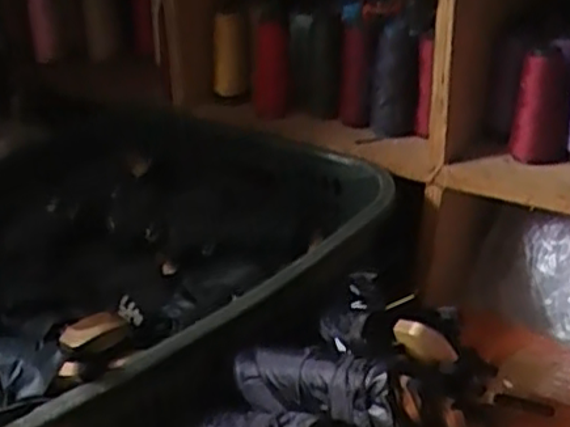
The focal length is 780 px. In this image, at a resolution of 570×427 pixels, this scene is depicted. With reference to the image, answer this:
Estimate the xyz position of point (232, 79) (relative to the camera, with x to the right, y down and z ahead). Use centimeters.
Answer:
(-7.1, -18.2, 107.0)

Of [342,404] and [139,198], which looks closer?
[342,404]

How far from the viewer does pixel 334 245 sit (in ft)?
2.290

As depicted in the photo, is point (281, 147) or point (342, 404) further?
point (281, 147)

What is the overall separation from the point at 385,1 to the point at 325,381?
0.559m

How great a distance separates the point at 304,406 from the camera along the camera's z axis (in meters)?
0.549

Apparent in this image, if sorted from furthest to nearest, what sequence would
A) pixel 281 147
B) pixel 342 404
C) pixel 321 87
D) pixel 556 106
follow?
1. pixel 321 87
2. pixel 281 147
3. pixel 556 106
4. pixel 342 404

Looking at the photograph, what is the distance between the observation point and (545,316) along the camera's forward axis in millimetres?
856

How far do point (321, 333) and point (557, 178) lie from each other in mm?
287

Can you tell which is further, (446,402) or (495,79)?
(495,79)

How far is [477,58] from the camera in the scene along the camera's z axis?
2.540 feet

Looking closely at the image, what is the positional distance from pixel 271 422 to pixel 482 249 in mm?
460

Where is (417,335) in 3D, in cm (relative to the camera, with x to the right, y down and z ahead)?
(9.6, 8.9, 56.6)

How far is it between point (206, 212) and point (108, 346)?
0.896 feet

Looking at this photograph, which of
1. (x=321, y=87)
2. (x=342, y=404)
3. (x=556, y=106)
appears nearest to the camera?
(x=342, y=404)

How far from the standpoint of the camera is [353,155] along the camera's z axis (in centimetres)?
82.9

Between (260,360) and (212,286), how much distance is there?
0.107 meters

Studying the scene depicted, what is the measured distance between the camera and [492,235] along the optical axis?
902mm

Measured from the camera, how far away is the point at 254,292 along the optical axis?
636mm

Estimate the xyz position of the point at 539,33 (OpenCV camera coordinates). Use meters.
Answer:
(0.279, -0.198, 0.865)

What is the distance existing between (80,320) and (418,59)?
45.4 cm

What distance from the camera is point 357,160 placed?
0.826 meters

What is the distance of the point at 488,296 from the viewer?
89.9cm
